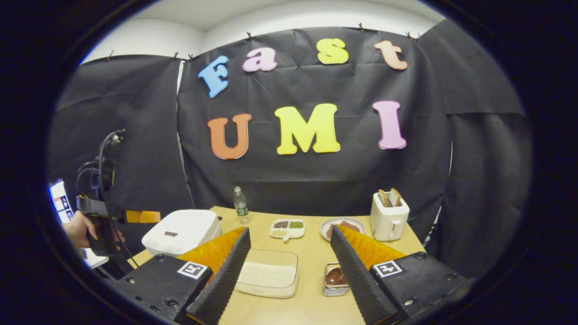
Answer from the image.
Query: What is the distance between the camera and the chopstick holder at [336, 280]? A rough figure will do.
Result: approximately 0.30 m
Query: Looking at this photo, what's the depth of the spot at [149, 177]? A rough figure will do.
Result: approximately 0.83 m
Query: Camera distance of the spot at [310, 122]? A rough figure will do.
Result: approximately 0.91 m
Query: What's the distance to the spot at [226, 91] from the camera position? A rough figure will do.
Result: approximately 0.94 m
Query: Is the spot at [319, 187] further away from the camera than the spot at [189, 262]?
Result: yes
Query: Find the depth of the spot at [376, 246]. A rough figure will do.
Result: approximately 0.09 m
